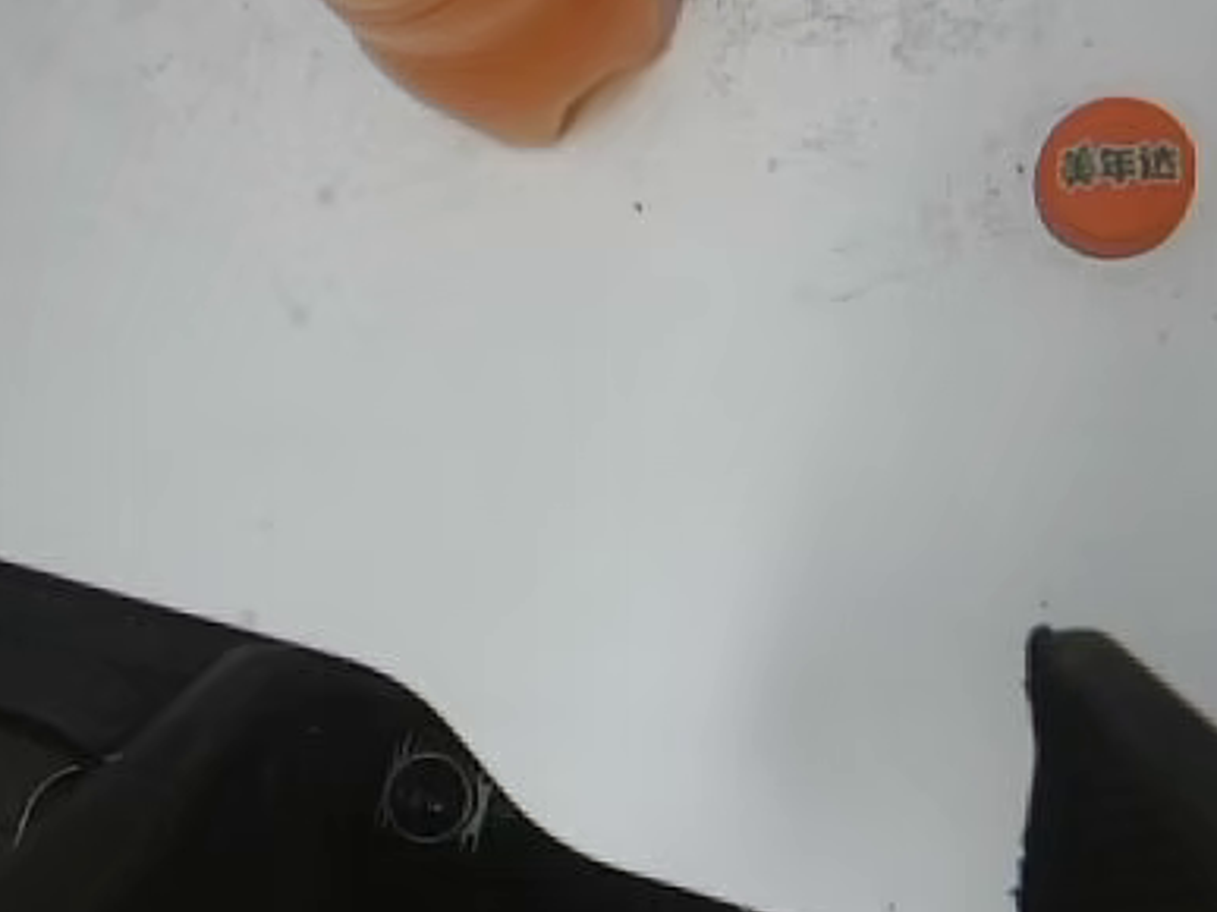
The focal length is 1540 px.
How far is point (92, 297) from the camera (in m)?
0.34
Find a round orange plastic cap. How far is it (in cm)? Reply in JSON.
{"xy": [1111, 183], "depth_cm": 28.8}
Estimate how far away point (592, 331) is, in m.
0.32
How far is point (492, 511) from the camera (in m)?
0.32
